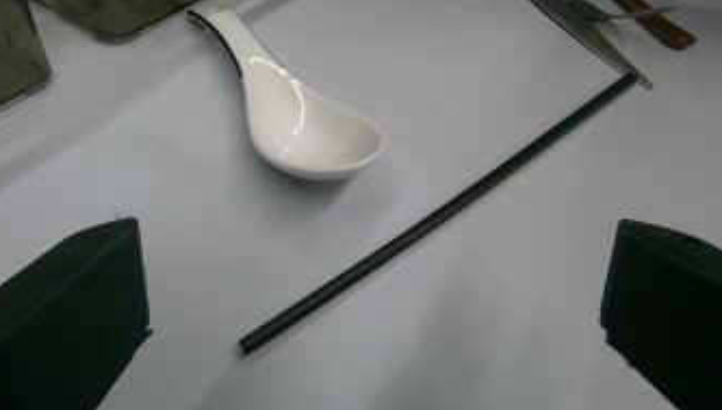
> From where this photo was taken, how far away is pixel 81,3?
187 millimetres
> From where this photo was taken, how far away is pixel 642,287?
76 millimetres
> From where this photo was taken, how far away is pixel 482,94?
224 millimetres
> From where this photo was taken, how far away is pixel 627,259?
79 millimetres
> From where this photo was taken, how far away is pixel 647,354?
76 millimetres
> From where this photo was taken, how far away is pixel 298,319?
135 millimetres
